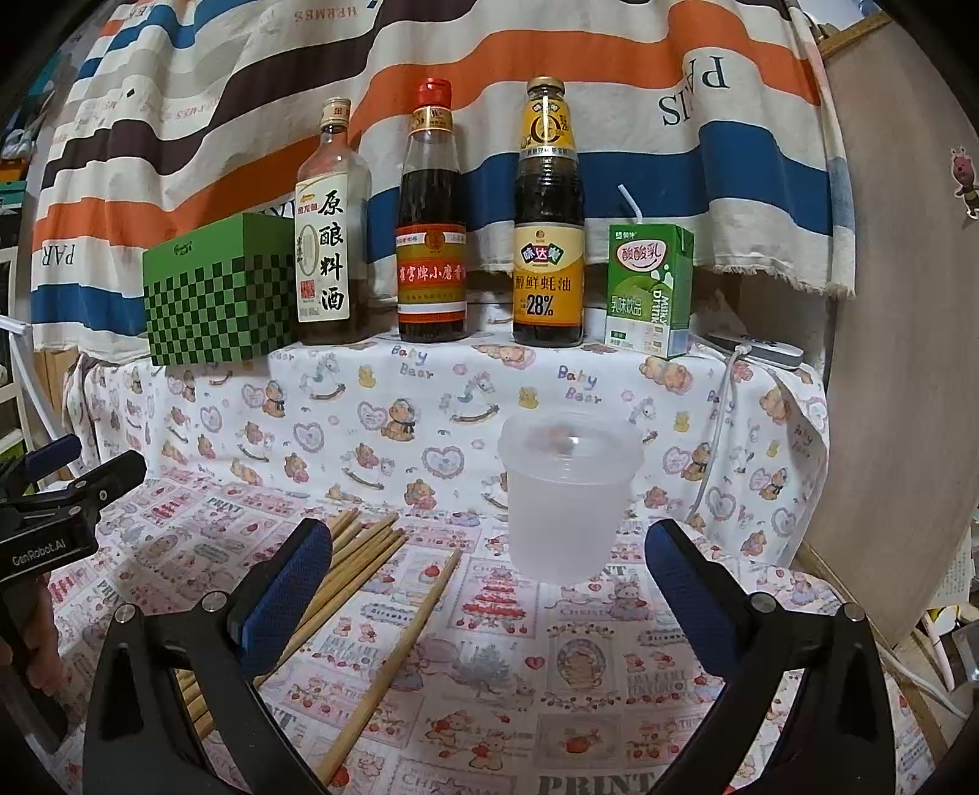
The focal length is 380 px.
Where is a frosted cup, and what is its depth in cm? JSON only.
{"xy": [569, 465], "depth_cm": 21.0}
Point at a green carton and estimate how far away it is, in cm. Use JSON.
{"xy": [650, 258], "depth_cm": 26.2}
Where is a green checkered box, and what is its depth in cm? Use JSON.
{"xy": [219, 288], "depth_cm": 26.0}
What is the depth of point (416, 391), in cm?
30.2
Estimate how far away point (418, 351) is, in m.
0.293
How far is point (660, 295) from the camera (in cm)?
26.4
